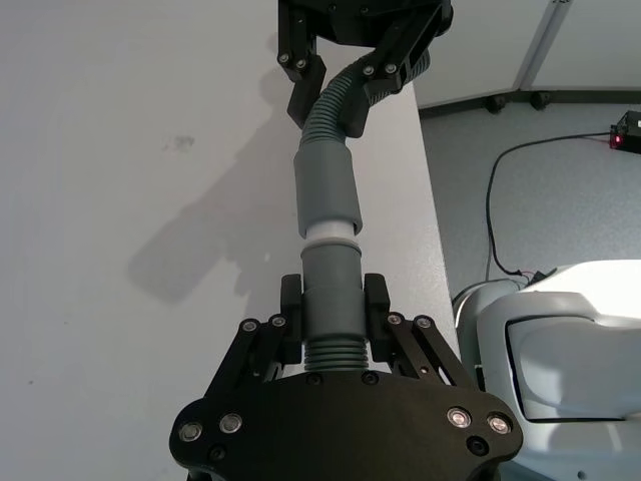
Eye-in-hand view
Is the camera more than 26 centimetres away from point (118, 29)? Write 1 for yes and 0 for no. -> 1
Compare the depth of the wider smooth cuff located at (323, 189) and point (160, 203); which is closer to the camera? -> the wider smooth cuff located at (323, 189)
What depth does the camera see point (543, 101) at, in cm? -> 125.0 centimetres
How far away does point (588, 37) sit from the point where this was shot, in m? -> 1.065 metres
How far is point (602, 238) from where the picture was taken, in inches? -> 42.0 inches
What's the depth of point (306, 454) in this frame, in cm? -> 9.8 centimetres
